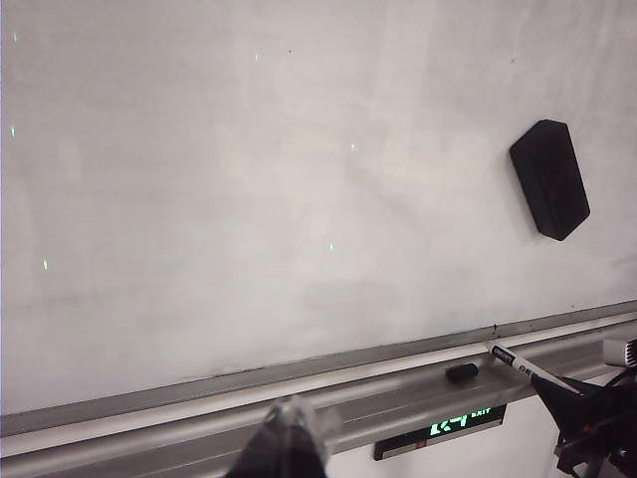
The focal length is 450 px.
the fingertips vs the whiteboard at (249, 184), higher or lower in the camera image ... lower
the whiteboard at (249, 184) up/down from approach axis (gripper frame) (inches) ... down by 1.8
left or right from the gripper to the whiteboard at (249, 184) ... left
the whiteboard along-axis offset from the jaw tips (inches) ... 9.7
